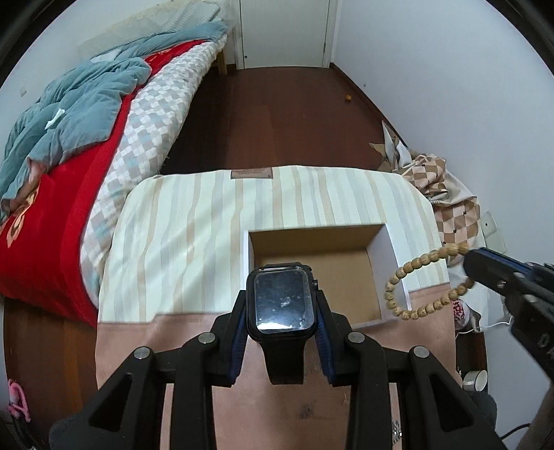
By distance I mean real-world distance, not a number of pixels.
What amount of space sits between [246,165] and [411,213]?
0.83 m

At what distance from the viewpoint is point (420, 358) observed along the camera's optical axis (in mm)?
58

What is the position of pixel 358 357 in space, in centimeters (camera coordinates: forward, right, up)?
(6.6, 3.0, -4.8)

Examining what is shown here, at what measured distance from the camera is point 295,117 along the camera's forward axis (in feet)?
4.13

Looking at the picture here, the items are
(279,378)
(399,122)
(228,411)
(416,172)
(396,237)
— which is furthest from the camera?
(399,122)

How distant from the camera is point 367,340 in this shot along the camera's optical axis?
0.07m

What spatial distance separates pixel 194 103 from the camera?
139.6cm

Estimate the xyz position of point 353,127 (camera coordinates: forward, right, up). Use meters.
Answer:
(1.227, 0.474, 0.620)

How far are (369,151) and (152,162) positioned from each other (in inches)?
42.60

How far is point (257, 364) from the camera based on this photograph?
23.2 cm

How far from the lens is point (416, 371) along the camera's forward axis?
2.07 inches

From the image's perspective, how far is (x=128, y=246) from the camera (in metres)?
0.31

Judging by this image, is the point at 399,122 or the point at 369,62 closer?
the point at 399,122

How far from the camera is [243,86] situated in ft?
4.98

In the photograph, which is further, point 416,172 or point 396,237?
point 416,172

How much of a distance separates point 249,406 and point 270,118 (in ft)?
4.47

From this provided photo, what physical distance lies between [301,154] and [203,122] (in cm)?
67.8

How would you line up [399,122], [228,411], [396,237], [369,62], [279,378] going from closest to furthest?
1. [279,378]
2. [228,411]
3. [396,237]
4. [399,122]
5. [369,62]

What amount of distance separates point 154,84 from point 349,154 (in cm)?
97.6

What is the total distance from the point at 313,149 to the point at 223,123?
0.58 meters

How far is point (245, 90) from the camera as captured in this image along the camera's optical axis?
4.867 feet

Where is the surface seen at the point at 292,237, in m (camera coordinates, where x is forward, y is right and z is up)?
(0.273, 0.019, -0.016)
